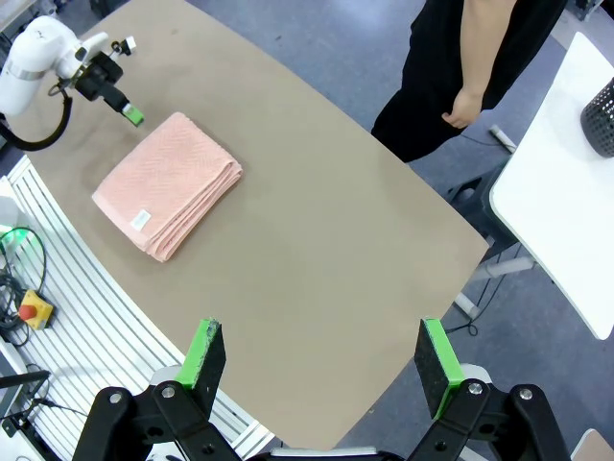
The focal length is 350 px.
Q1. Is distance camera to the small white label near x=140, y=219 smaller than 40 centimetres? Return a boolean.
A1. false

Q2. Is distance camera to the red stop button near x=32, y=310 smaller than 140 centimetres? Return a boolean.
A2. true

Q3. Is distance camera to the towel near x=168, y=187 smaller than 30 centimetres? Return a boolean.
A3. false

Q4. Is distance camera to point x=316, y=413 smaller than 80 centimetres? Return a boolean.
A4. true

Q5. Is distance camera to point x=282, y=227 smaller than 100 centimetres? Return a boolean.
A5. true

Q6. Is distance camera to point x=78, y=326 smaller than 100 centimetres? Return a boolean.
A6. true

